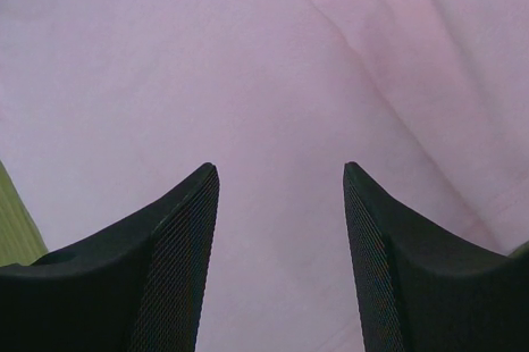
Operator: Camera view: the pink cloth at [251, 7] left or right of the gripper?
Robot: Left
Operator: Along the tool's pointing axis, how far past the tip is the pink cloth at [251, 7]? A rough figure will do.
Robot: ~15 centimetres
